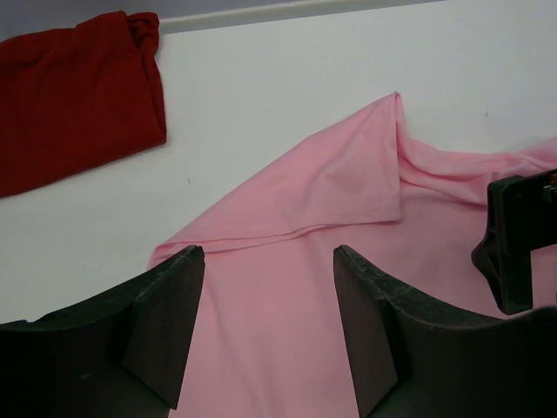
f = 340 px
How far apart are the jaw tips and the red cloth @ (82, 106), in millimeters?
roughly 398 millimeters
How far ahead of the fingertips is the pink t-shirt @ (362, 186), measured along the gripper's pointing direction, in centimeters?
It's 17.1 centimeters.
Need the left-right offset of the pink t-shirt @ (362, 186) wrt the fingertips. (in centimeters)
Just about 9.4 centimeters to the right.
